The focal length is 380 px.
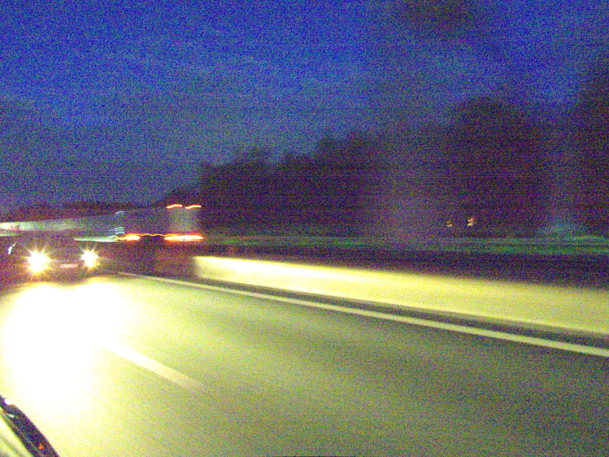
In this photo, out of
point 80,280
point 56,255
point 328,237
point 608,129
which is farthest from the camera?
point 328,237

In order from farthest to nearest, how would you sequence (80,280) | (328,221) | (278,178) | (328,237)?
1. (278,178)
2. (328,221)
3. (328,237)
4. (80,280)

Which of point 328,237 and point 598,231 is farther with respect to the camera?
point 328,237

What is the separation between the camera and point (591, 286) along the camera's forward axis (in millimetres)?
5452

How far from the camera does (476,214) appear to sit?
30.6 metres

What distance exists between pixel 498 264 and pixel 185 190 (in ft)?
232

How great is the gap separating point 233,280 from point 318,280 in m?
3.27

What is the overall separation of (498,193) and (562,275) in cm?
2488

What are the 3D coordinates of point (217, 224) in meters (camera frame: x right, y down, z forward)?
(-12.34, -0.54, 54.70)

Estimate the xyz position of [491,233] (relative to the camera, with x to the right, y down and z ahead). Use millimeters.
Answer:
(13694, 364, 27440)

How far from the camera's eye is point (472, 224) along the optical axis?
29577 millimetres

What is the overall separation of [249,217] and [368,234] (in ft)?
69.2

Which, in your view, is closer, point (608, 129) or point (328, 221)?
point (608, 129)

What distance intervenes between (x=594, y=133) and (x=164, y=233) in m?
38.0

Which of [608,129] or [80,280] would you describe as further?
[608,129]

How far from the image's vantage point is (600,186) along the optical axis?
2363cm

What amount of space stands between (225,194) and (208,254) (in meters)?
38.6

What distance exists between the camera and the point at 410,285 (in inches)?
294

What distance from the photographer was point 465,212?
31.2 metres

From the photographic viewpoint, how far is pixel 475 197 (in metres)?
28.5

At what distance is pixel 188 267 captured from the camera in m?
13.2

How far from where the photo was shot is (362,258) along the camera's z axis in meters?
8.38

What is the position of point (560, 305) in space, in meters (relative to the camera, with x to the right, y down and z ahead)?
(3.92, 1.14, 5.68)
